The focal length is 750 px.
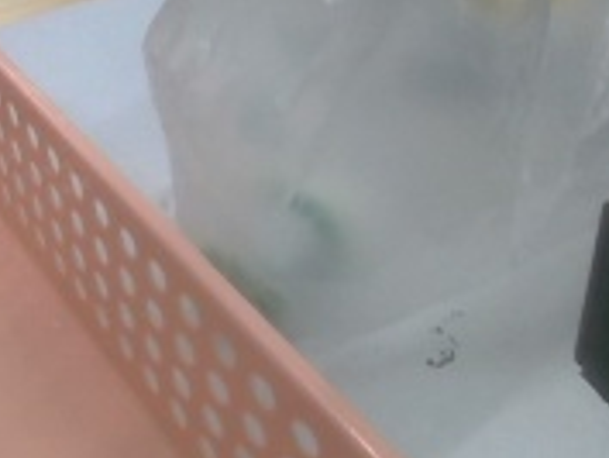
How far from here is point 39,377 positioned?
253 mm

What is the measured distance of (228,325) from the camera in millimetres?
184

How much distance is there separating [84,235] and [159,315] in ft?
0.144

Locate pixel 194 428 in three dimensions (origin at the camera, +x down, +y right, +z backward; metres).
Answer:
(0.060, -0.033, -0.224)

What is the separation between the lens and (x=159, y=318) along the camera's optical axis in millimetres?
214

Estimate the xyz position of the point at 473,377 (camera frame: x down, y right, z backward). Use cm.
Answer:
(5.3, 5.9, -28.4)

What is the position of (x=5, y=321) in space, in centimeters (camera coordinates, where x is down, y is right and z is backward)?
(3.5, -11.1, -26.6)

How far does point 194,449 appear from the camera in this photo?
9.05 inches

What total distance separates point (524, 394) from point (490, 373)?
13 millimetres

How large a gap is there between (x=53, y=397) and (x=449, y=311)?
0.502 feet

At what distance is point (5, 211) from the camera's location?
291 millimetres

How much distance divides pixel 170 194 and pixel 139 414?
0.359ft

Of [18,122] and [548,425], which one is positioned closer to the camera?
[18,122]

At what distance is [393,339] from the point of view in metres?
0.291

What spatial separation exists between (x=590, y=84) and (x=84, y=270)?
0.187m

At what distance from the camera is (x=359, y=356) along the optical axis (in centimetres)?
28.2

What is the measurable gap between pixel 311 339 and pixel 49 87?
197 millimetres

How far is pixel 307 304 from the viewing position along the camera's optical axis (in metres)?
0.271

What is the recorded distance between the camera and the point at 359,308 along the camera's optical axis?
0.280 m
